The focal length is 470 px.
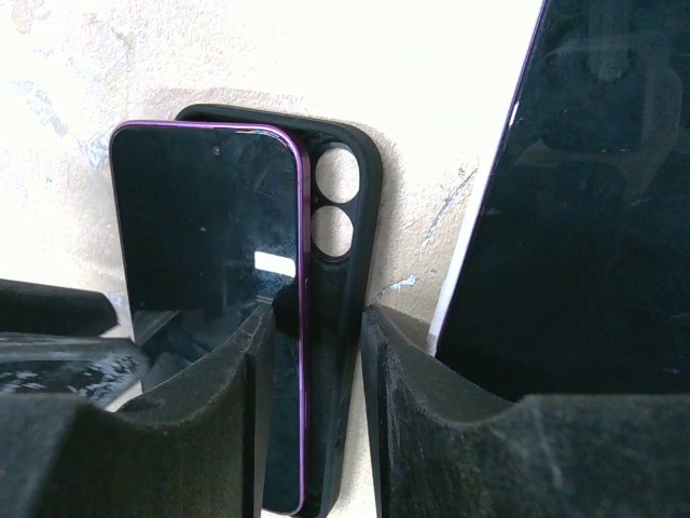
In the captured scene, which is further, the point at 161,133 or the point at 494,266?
the point at 161,133

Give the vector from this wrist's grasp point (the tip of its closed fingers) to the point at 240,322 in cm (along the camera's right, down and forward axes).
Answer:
(-2.7, 0.4, 0.7)

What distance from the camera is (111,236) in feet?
0.652

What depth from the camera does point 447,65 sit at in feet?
0.398

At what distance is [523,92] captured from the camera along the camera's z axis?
10.5 cm

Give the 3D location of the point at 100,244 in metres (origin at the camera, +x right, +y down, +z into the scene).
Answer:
(-0.109, -0.006, 0.204)

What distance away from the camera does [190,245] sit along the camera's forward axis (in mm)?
155

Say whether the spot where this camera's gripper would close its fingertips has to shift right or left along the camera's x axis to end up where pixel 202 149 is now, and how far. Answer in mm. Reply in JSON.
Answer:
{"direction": "left", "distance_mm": 35}

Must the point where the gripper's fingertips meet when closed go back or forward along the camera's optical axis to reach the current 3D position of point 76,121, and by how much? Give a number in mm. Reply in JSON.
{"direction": "forward", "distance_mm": 38}

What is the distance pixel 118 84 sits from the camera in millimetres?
172

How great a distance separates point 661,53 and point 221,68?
11.8cm

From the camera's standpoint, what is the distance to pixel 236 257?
14.9 cm

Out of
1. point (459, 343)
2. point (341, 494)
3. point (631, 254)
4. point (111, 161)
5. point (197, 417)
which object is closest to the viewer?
point (197, 417)

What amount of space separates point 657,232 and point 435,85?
63 millimetres

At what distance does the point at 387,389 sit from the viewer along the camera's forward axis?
0.084 m

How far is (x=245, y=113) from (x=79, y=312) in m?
0.095

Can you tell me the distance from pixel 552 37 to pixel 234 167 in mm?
88

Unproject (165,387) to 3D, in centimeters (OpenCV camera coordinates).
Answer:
(-3.2, 2.3, 8.2)

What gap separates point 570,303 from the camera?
114 millimetres

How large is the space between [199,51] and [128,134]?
0.036 meters

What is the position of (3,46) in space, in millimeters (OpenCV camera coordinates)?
(-147, -91, 194)

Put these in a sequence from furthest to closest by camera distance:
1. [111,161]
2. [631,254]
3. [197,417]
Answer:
[111,161] > [631,254] > [197,417]

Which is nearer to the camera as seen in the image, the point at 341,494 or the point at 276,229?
the point at 276,229

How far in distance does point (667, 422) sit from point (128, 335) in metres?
0.214

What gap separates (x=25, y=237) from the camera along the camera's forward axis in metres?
0.229

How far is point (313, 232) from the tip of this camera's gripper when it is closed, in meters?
0.026
